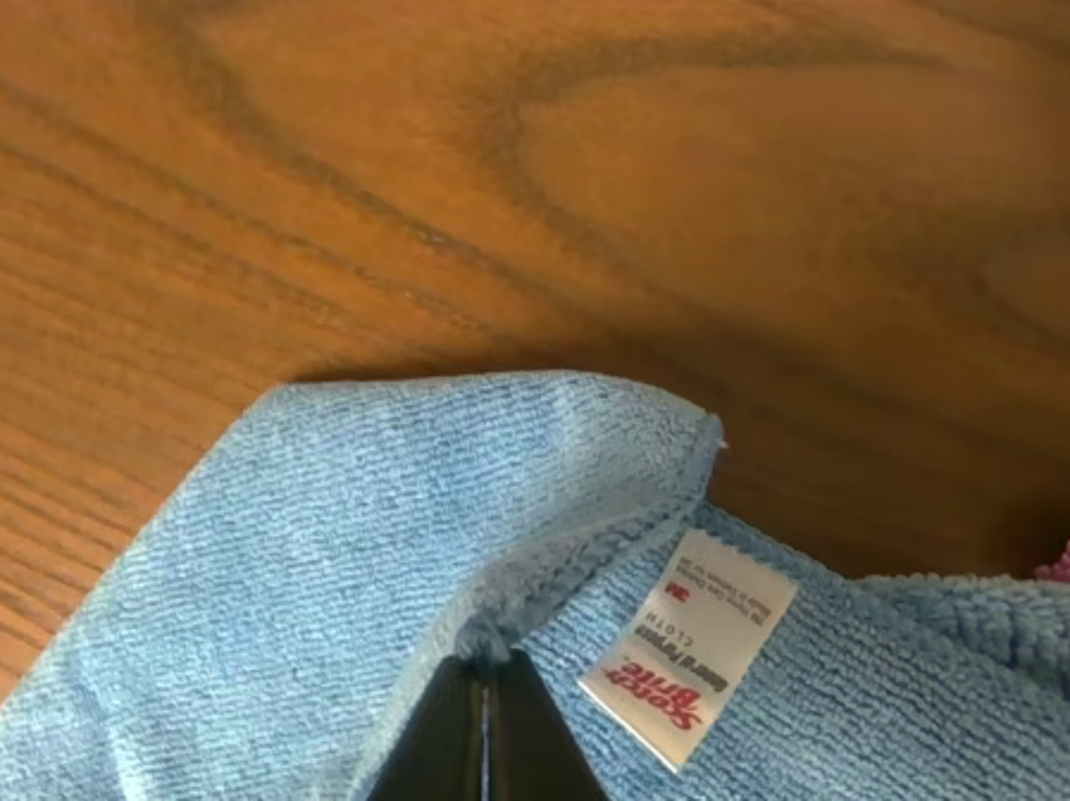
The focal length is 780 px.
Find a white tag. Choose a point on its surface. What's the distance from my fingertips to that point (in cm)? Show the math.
Where the fingertips would meet: at (472, 710), depth: about 9.5 cm
White tag: at (663, 680), depth: about 12.3 cm
Forward = object depth - fingertip depth = 12.3 - 9.5 = 2.8 cm
Right of the fingertips: about 3.0 cm
Down from the fingertips: about 0.6 cm
Total distance = sqrt(forward^2 + right^2 + down^2) = sqrt(2.8^2 + 3.0^2 + 0.6^2) = 4.1 cm
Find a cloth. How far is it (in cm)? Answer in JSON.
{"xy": [415, 520], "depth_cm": 16.6}
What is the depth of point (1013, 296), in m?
0.168
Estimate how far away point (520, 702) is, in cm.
7.8
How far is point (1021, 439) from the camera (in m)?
0.166
